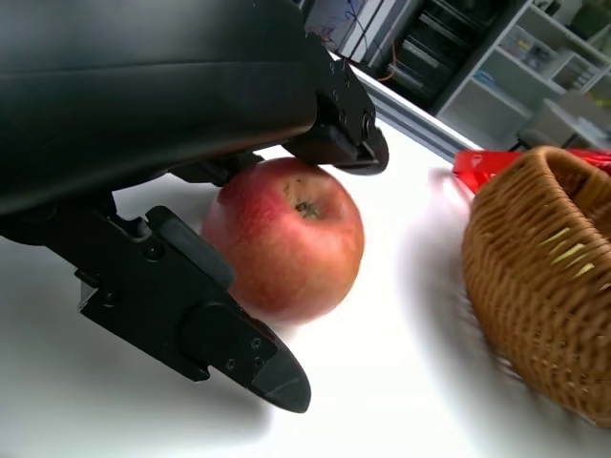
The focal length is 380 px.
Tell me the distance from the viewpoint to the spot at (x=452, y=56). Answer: Approx. 338.9 centimetres.
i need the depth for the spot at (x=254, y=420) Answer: Approx. 13.9 centimetres.
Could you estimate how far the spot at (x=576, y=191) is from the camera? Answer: Approx. 28.8 centimetres.
